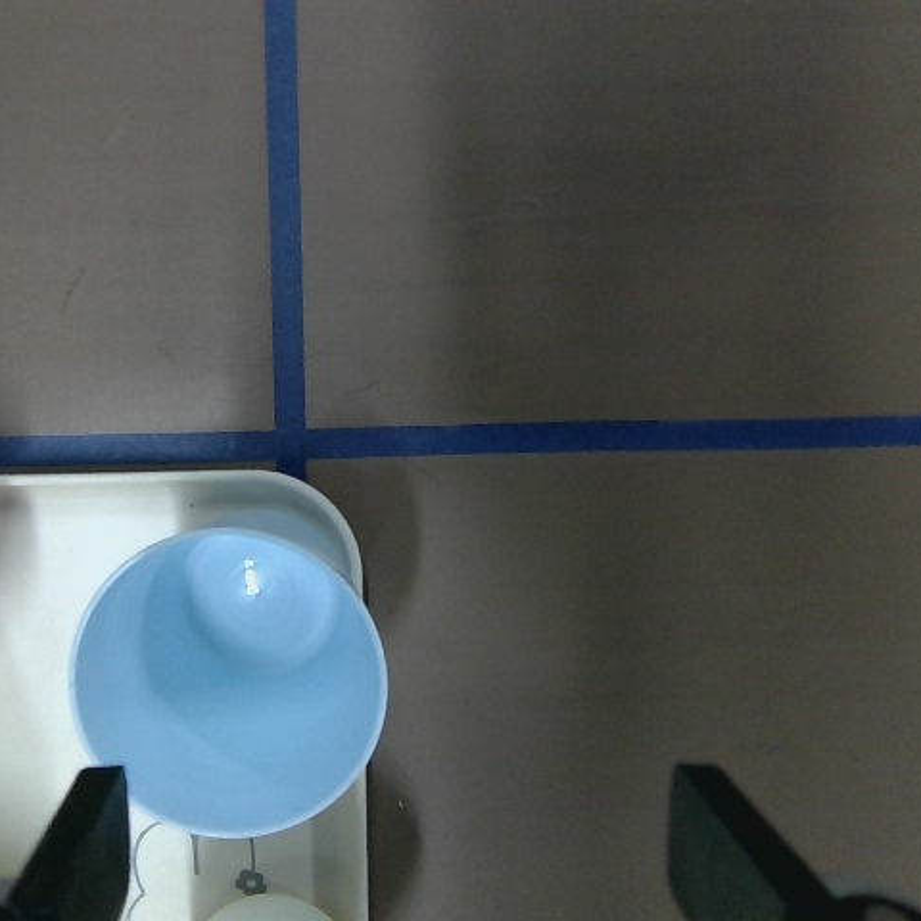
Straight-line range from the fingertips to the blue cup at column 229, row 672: 0.123 m.
